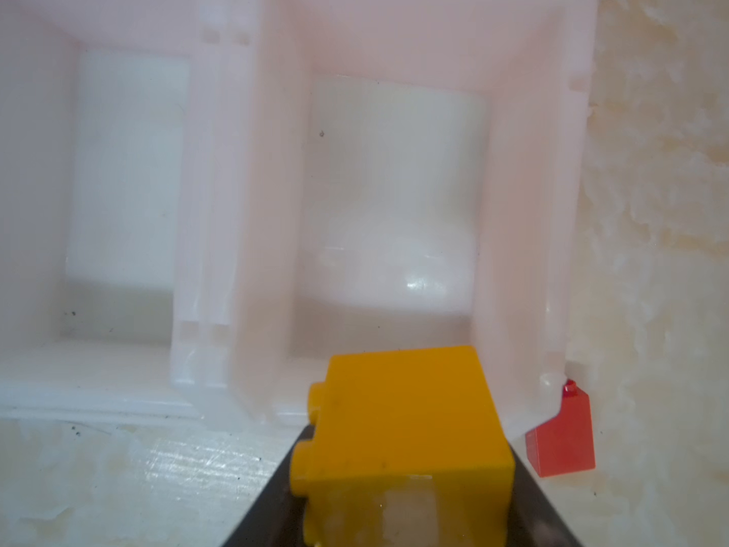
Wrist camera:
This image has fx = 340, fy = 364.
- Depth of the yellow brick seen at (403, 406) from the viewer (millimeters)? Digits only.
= 80
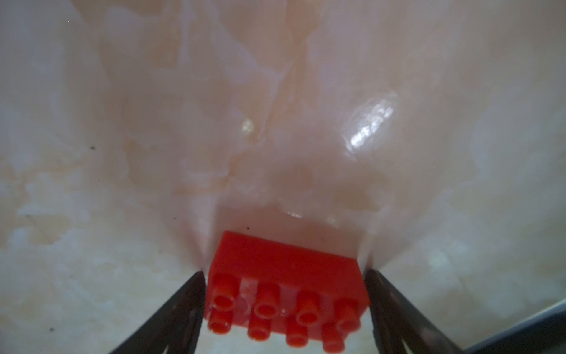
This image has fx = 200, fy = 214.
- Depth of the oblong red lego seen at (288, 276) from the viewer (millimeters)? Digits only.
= 77
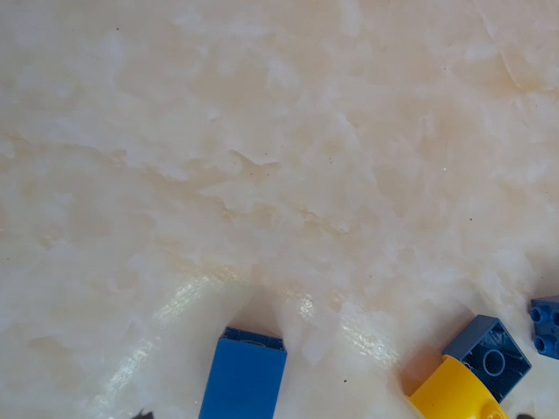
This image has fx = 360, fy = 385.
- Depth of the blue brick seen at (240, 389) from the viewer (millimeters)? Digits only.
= 162
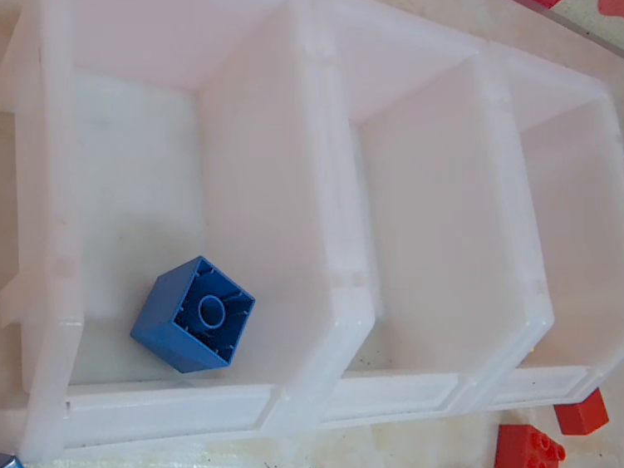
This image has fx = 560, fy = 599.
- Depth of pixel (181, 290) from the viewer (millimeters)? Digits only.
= 222
